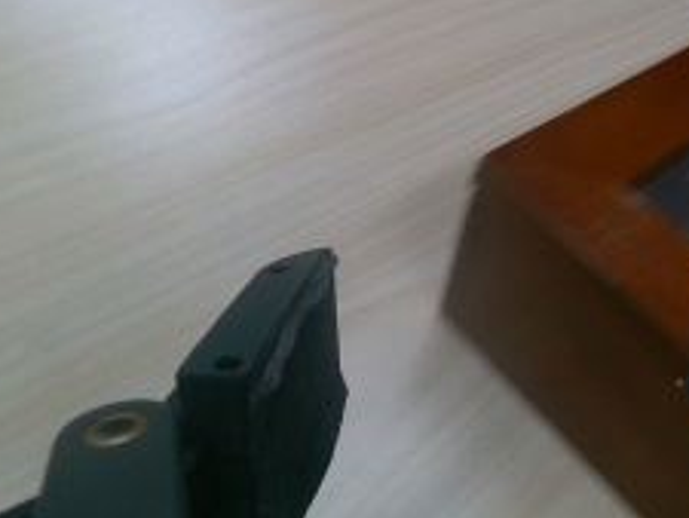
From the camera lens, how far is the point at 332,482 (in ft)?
0.527

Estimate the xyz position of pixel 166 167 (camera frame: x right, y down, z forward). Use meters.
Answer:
(-0.054, -0.029, 0.219)

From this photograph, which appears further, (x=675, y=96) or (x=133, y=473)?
(x=675, y=96)

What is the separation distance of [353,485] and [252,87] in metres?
0.147

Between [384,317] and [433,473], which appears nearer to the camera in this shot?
[433,473]

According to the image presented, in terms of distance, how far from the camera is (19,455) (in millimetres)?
164

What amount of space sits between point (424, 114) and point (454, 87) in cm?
2.1

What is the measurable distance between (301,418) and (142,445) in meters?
0.021

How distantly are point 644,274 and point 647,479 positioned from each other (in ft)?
0.174

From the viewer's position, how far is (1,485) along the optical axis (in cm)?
16.0

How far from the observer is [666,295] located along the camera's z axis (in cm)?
12.3

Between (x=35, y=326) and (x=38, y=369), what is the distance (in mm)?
13

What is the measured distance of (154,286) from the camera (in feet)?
0.631

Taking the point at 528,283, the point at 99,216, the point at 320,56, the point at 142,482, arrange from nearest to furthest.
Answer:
1. the point at 142,482
2. the point at 528,283
3. the point at 99,216
4. the point at 320,56

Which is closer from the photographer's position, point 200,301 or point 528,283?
point 528,283

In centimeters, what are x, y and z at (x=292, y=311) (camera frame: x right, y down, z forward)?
(-0.6, 0.7, 8.6)

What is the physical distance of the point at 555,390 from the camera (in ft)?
0.528

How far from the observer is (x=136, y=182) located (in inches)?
8.46

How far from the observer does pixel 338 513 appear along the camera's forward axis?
156 millimetres

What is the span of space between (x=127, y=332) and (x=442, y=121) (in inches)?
5.04

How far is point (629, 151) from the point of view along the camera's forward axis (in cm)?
15.4

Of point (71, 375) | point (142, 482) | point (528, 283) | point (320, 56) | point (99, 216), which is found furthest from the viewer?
point (320, 56)

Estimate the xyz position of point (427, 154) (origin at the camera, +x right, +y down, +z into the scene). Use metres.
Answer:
(0.029, -0.036, 0.229)
